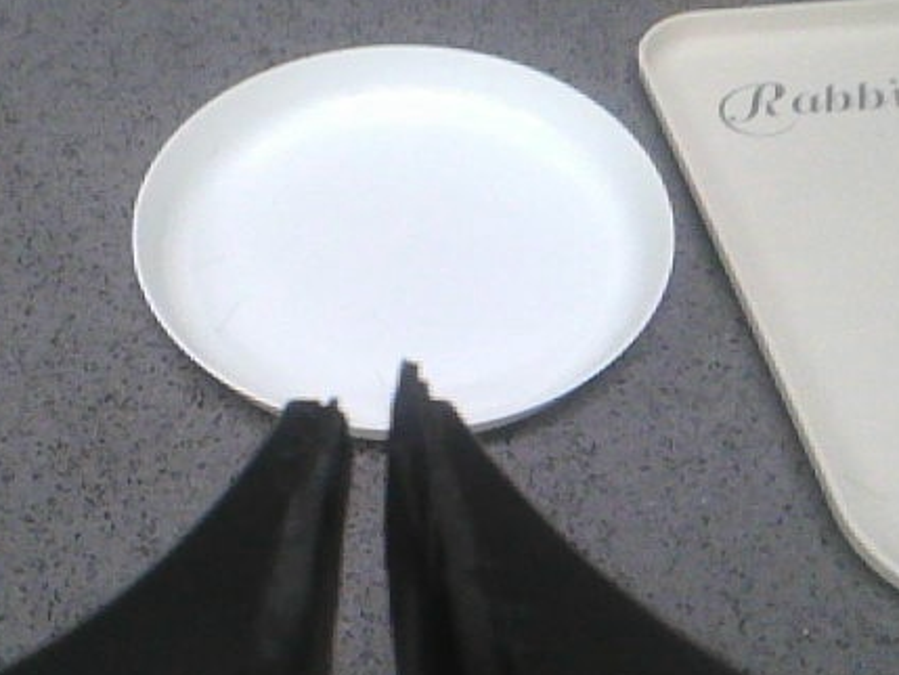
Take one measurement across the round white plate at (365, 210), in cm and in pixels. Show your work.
True span: about 18.1 cm
Edges: (134, 260), (671, 217)
Span in the image = sqrt((671 - 134)^2 + (260 - 217)^2) = 539 px
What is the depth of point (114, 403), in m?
0.323
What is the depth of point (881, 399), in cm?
31.2
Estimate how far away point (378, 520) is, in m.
0.294
